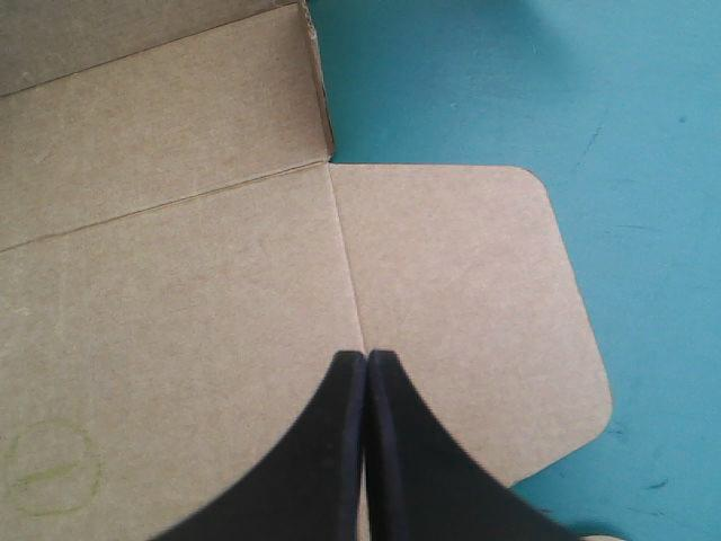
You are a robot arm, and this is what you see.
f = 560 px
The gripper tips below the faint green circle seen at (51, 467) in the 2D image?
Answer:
No.
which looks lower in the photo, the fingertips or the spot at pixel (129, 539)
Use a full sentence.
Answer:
In the photo, the spot at pixel (129, 539) appears lower than the fingertips.
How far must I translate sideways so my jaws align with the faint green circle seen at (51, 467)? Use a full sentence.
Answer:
Taken left-right from the claw, the faint green circle seen at (51, 467) is located 14.6 centimeters to the left.
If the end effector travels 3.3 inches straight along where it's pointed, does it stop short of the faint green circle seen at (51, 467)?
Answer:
Yes.
